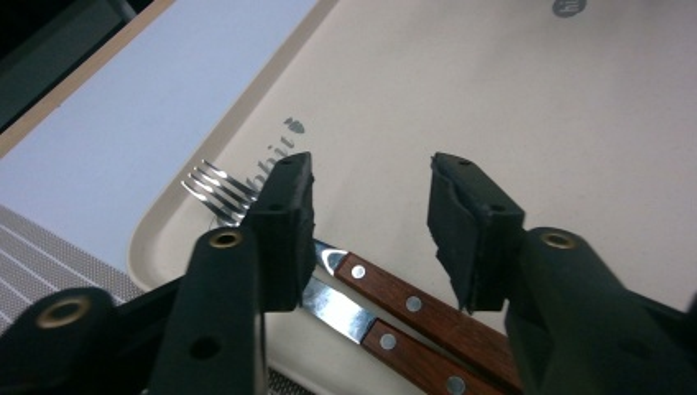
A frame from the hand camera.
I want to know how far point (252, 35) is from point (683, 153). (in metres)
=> 0.314 m
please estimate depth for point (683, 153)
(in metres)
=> 0.155 m
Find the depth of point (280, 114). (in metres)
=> 0.243 m
